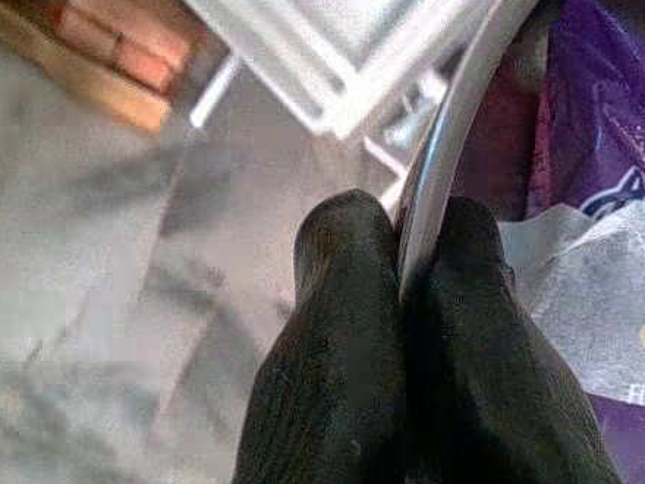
Operator: Can you tell how far the spot at pixel 455,393 is from the camera? (in cm)
Robot: 6.3
Operator: Say the depth of the spot at pixel 642,194. (in cm)
Robot: 10.5
Operator: Tell me how far into the scene the spot at pixel 418,46 sits, measured from the camera. (in cm)
Robot: 80.2
Operator: Between the spot at pixel 393,390 and the spot at pixel 147,59, which is further from where the shot was taken?
Robot: spot at pixel 147,59
